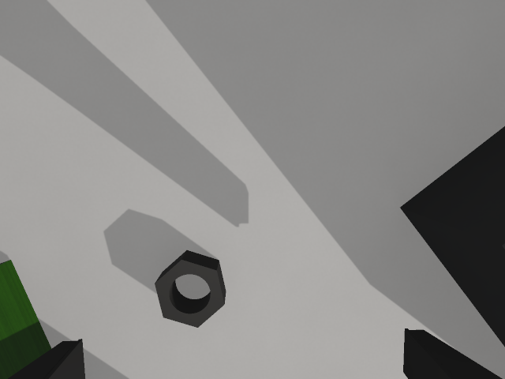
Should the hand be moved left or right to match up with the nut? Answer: left
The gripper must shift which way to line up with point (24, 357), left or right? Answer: left
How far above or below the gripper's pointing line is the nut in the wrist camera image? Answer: 0.005 m up
